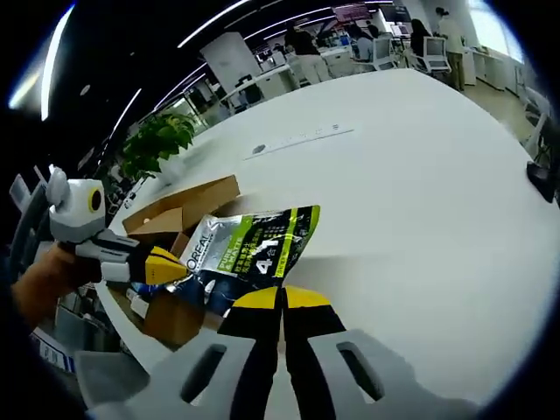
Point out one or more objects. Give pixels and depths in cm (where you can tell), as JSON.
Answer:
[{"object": "long white tabletop", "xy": [420, 174], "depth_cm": 21.8}, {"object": "box", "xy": [184, 205]}, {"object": "pouch", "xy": [254, 249], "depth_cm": 17.0}, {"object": "potted plant", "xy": [157, 139], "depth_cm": 55.0}]

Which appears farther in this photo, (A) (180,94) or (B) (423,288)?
(A) (180,94)

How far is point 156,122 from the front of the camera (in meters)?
0.542

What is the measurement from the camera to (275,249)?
0.529 feet

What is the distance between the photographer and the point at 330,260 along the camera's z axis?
207mm

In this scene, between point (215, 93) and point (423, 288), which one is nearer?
point (423, 288)

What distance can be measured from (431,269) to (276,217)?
0.181 meters

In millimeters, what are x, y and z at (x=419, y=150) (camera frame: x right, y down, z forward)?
(242, -98, 244)

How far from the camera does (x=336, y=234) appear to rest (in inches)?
8.88

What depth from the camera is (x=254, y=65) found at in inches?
168.46

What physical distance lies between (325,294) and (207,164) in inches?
22.63

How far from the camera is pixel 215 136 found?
2.757ft

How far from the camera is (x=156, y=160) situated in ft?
1.764

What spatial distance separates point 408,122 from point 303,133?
263mm

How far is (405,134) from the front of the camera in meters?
0.285

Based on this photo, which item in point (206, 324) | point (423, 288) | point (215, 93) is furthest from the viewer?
point (215, 93)

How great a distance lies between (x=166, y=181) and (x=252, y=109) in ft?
1.872

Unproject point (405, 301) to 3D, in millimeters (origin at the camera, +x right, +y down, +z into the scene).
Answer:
(125, 95, 136)
